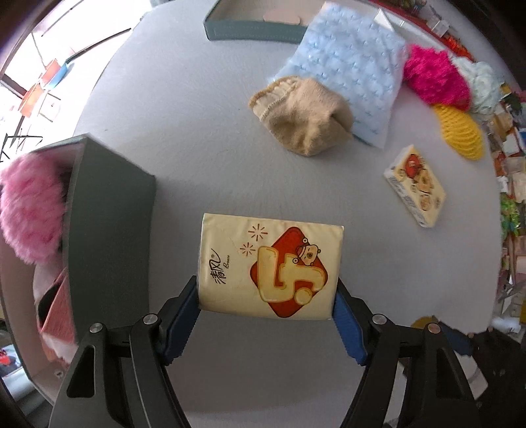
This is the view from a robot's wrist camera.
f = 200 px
Guess how far the box at (267,268) is from the lens. Answer: 9.5cm
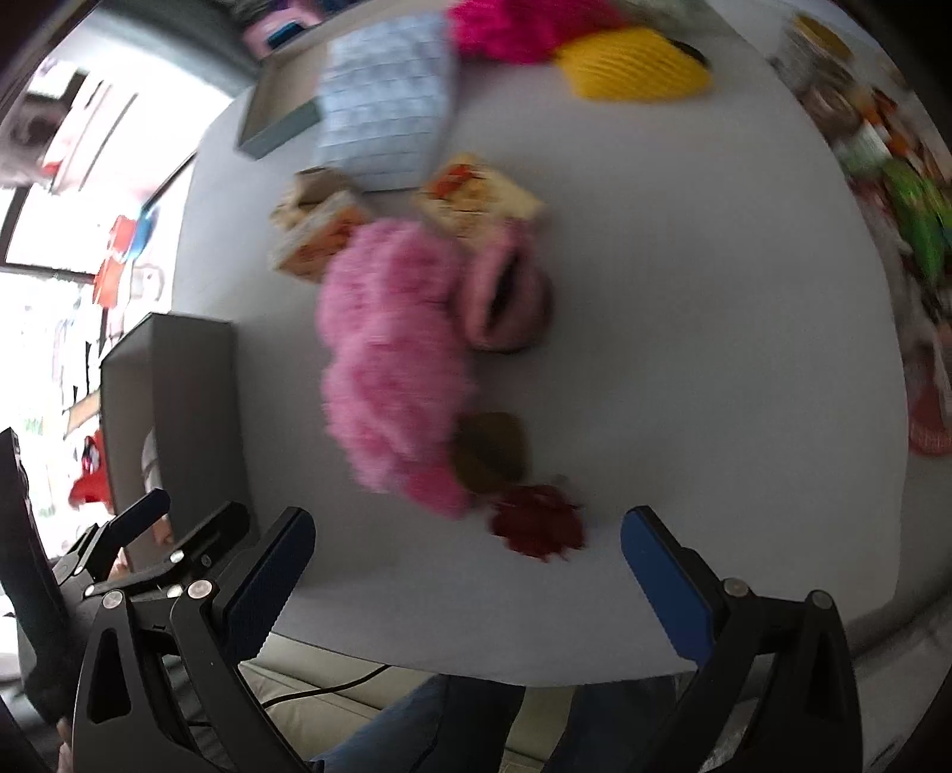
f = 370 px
Guess how far the dark red fabric flower at (536,521) is from the lens. Answer: 19.9cm
